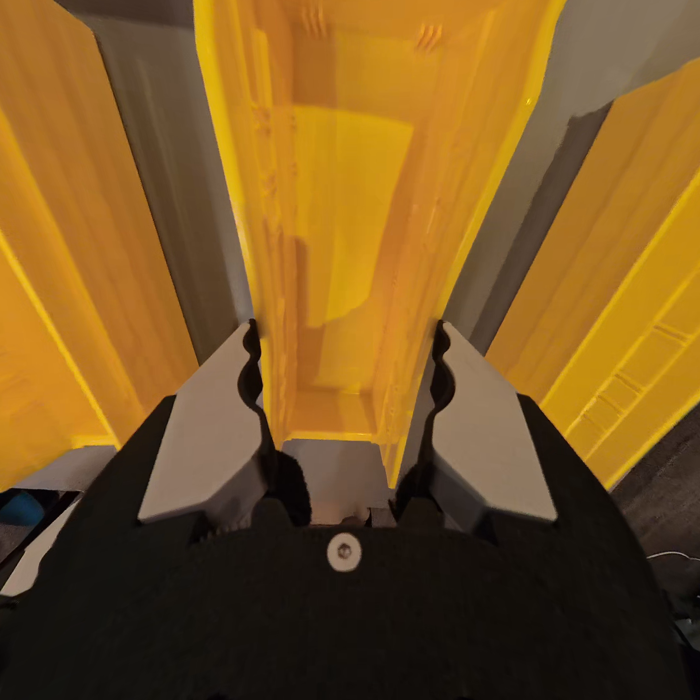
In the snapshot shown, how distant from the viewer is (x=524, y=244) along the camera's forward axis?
0.248m

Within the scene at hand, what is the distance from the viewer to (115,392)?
0.590 ft

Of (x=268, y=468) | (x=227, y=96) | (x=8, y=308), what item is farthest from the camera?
(x=8, y=308)

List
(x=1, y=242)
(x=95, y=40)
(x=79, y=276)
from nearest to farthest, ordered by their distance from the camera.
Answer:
1. (x=1, y=242)
2. (x=79, y=276)
3. (x=95, y=40)

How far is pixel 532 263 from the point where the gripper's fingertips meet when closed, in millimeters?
200

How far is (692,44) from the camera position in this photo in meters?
0.187

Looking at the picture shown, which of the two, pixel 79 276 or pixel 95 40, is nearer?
pixel 79 276

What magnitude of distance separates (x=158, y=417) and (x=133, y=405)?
148 millimetres

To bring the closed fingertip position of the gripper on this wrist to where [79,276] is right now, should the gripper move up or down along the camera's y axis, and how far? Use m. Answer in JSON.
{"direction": "up", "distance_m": 0.023}

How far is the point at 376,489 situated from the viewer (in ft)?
1.345

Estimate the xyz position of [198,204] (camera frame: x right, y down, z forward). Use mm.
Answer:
(-119, -114, 231)

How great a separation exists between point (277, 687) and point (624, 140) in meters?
0.291

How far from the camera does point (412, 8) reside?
13.2 cm

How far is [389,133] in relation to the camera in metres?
0.189

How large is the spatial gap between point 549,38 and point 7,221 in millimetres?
213

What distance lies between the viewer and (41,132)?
0.137m

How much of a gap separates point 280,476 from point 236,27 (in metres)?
0.394

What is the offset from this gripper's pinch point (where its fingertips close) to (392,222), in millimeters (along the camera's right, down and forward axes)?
(32, -80, 67)

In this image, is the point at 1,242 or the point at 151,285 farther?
the point at 151,285

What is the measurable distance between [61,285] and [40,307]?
15mm

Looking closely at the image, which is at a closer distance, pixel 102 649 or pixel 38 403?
pixel 102 649

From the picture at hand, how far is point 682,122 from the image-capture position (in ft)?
0.487

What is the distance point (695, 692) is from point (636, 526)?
2.257ft

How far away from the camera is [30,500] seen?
51.56 inches

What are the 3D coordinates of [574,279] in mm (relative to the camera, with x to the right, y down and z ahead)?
(152, -48, 200)

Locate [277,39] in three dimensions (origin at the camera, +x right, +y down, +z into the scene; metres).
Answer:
(-0.034, -0.144, 0.137)

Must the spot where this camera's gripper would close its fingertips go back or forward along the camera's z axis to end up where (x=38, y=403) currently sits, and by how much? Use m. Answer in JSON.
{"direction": "forward", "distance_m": 0.072}
